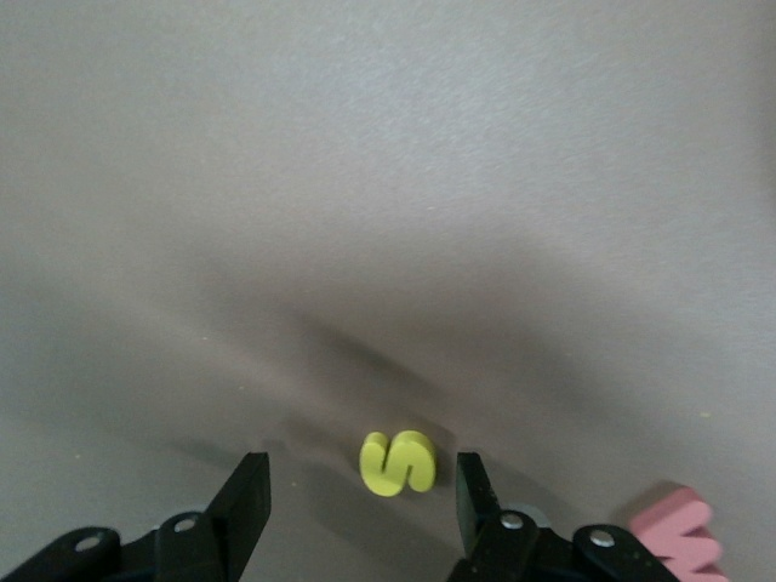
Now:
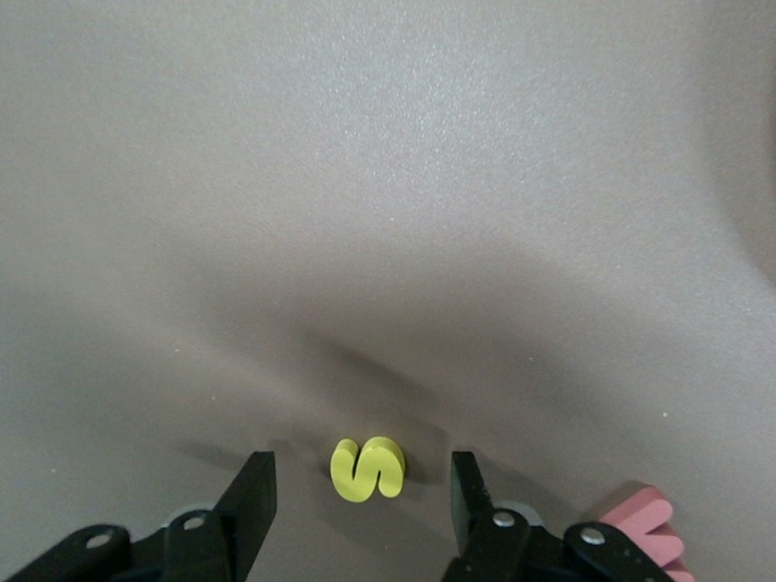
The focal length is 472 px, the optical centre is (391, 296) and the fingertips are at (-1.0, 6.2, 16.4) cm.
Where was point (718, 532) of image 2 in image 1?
[757, 536]
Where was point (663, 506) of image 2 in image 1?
[701, 508]
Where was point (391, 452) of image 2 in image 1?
[422, 447]
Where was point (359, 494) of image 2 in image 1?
[389, 488]
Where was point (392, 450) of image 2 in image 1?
[423, 444]
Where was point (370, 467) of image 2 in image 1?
[401, 461]
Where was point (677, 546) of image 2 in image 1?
[713, 549]
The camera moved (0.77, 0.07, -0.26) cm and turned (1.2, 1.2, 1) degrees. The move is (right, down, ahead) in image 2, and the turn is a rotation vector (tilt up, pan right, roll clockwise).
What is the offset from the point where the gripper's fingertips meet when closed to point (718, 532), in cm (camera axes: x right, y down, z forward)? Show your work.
Same point in image 1: (757, 536)
Lens distortion: small
Corrected for the turn = (757, 536) rotated by (-1.2, -1.2, -1) degrees = (749, 538)
Parallax in x = 749 - 718 = 31 px
Pixels from centre = 749 - 391 = 358 px
Depth = (focal length × move right - pixels from centre × move ahead) / parallax = (472 × 0.77 - 358 × (-0.26)) / 31 = (363.44 - (-93.08)) / 31 = 456.52 / 31 = 14.7 cm
Right of the camera ≈ 10.3 cm
Down from the camera ≈ 7.5 cm
From the fingertips = (right, down, depth) - fingertips = (10.3, 7.5, 14.7) - (-1.0, 6.2, 16.4) = (11.3, 1.3, -1.7) cm
If I closed now, would that point be between the fingertips? no
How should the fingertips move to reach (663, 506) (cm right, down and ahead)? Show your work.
Same point in image 1: (701, 508)
Lens distortion: small
Corrected for the turn = (701, 508) rotated by (-1.2, -1.2, -1) degrees = (694, 512)
Parallax in x = 694 - 663 = 31 px
Pixels from centre = 694 - 391 = 303 px
Depth = (focal length × move right - pixels from centre × move ahead) / parallax = (472 × 0.77 - 303 × (-0.26)) / 31 = (363.44 - (-78.78)) / 31 = 442.22 / 31 = 14.3 cm
Right of the camera ≈ 8.4 cm
Down from the camera ≈ 6.4 cm
From the fingertips = (right, down, depth) - fingertips = (8.4, 6.4, 14.3) - (-1.0, 6.2, 16.4) = (9.4, 0.2, -2.1) cm
If I closed now, would that point be between the fingertips? no
